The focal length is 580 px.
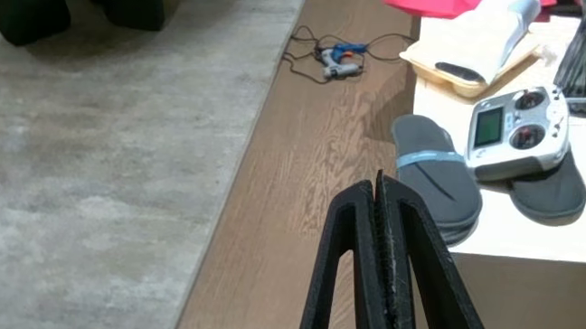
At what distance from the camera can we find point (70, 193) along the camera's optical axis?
1.566 metres

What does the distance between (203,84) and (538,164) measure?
49.15 inches

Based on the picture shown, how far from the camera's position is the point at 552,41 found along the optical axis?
1195mm

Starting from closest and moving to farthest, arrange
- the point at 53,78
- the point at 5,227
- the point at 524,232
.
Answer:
the point at 524,232
the point at 5,227
the point at 53,78

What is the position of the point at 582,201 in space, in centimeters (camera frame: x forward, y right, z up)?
(84.6, 43.2, -5.4)

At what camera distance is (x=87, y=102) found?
73.91 inches

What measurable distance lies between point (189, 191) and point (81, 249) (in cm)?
29.8

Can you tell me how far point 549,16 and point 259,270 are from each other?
0.853 metres

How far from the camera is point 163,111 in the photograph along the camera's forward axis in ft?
5.919

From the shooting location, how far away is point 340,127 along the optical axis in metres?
1.688

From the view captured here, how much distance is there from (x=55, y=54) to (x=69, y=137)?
50.1cm

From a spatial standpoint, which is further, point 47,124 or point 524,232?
point 47,124

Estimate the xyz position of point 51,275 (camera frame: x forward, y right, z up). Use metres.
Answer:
(1.363, -0.563, -0.259)

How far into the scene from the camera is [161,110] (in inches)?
71.35

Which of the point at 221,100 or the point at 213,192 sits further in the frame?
the point at 221,100

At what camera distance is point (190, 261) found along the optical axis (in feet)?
4.456

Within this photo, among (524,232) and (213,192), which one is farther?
(213,192)

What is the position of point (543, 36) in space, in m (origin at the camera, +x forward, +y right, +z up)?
(1.208, 0.517, 0.266)

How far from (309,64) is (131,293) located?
977mm

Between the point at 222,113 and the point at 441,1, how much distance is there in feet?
2.436

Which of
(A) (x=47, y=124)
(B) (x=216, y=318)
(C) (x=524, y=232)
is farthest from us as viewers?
(A) (x=47, y=124)

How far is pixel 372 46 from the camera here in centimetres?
199.0

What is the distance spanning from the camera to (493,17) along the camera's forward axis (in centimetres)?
114.6
